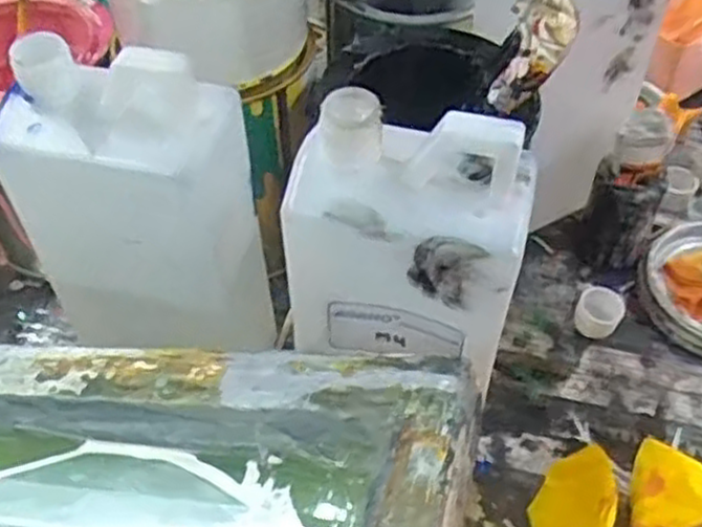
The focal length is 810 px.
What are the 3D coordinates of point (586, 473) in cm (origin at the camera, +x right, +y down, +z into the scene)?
(11.9, 10.6, 40.7)

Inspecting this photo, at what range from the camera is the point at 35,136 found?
0.328m

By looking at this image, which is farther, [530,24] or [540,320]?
[540,320]

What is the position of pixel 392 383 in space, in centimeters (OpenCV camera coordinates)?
(1.5, 4.4, 29.6)

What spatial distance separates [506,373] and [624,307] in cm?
8.7

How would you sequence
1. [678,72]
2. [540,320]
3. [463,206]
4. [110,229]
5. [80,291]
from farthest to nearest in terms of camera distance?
[678,72], [540,320], [80,291], [110,229], [463,206]

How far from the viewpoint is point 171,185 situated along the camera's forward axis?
320mm

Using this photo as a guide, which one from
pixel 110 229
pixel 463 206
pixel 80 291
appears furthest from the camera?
pixel 80 291

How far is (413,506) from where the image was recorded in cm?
26.1

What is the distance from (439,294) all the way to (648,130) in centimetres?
21.1

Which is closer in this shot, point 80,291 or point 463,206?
point 463,206

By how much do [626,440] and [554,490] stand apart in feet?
0.229

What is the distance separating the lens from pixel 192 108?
12.84 inches

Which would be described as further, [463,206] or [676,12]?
[676,12]

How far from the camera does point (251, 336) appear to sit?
0.393 meters

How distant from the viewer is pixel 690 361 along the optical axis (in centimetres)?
48.9

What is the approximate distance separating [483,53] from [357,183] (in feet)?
0.512

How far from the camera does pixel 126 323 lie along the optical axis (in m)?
0.405

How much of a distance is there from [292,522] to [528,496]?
172 mm

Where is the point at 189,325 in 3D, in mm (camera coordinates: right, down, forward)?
(-79, 30, 393)

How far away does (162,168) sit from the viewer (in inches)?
12.71

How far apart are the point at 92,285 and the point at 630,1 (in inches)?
12.22

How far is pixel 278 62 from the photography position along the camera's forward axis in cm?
40.3
